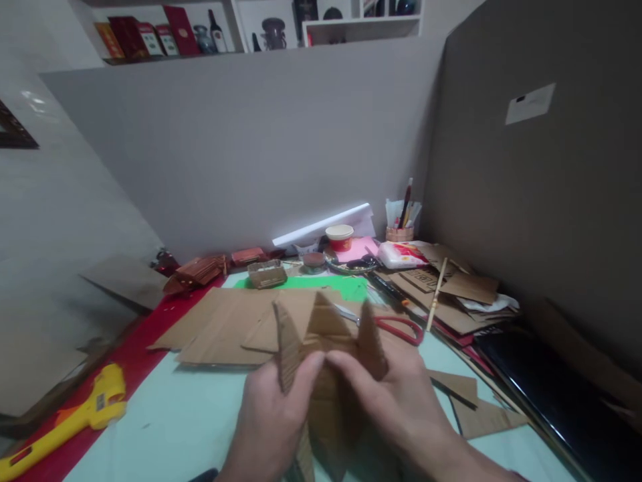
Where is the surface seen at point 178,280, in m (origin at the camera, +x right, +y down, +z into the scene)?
(-0.347, 0.128, 0.515)

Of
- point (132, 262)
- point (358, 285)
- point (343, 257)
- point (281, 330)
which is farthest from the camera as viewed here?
point (132, 262)

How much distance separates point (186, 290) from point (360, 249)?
457 millimetres

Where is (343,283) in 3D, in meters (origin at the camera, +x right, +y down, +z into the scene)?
(0.053, 0.135, 0.490)

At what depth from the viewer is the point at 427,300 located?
37.2 centimetres

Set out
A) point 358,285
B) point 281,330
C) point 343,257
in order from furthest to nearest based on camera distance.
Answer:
point 343,257 > point 358,285 > point 281,330

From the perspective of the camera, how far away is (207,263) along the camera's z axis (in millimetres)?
547

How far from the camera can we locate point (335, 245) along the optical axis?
1.897 feet

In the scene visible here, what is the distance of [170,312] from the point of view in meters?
0.468

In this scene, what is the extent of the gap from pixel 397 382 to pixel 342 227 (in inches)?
17.55

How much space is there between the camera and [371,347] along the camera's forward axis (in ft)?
0.585

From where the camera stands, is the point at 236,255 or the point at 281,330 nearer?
the point at 281,330

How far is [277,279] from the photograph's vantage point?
0.517 metres

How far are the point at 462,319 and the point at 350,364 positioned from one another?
0.240 meters

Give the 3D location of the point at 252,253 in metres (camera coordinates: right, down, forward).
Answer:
(-0.196, 0.047, 0.602)

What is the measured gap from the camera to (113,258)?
50.37 inches

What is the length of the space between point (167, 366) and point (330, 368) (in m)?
0.303

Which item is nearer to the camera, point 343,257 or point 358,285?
point 358,285

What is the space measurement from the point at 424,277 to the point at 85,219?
5.447 ft

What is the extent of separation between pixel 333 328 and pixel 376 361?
0.161 feet

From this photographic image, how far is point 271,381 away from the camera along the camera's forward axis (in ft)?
0.578

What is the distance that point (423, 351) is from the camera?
307mm
